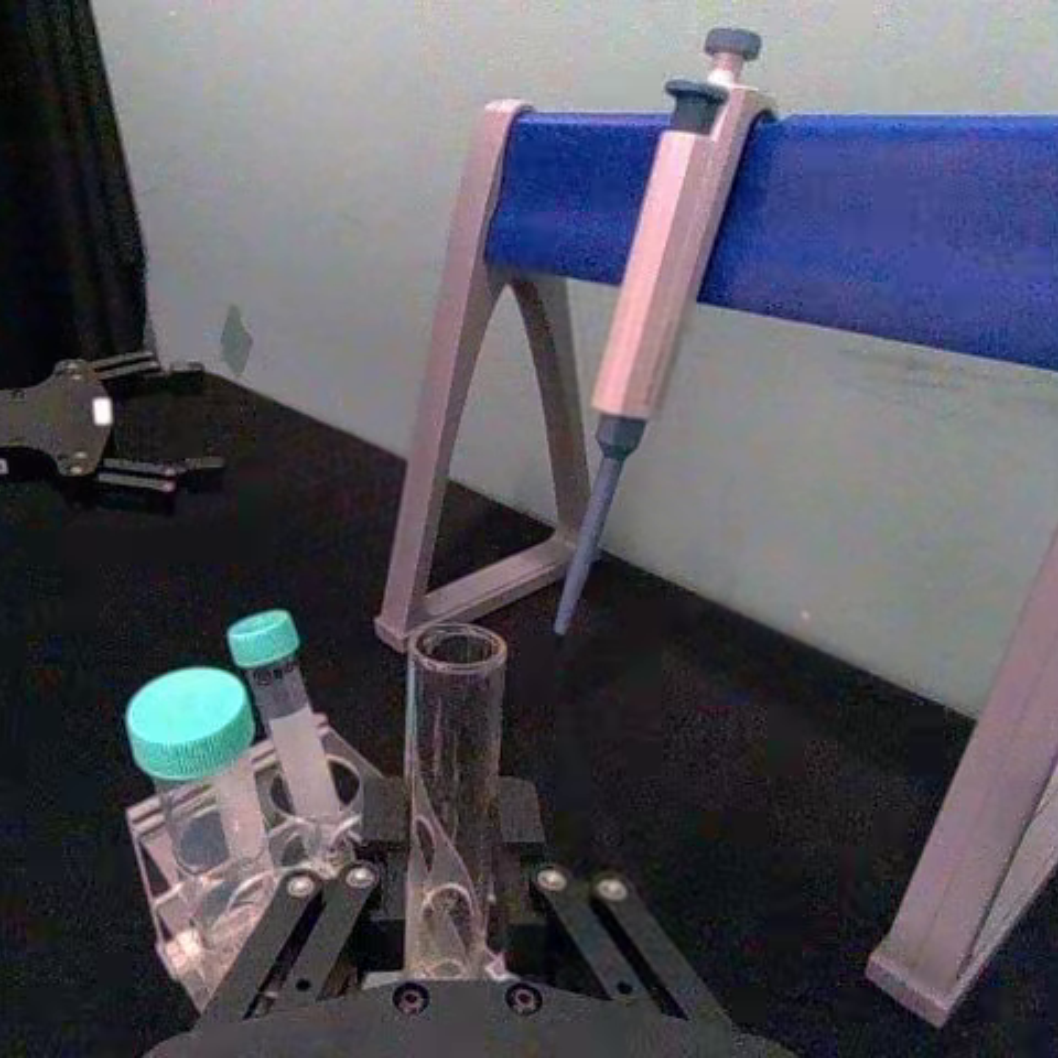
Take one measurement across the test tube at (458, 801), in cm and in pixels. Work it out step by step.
Real size ≈ 1.5 cm
Edges: (408, 801), (499, 801)
Size in the image = 499 − 408 = 91 px
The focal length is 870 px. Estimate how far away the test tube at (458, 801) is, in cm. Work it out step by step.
Depth = focal length × real size ÷ size in the image = 870 × 1.5 ÷ 91 = 14.3 cm
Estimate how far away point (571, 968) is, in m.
0.125
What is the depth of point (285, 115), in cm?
71.6
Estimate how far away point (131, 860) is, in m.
0.361
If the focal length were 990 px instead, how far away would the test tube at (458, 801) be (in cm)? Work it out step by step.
Depth = focal length × real size ÷ size in the image = 990 × 1.5 ÷ 91 = 16.3 cm
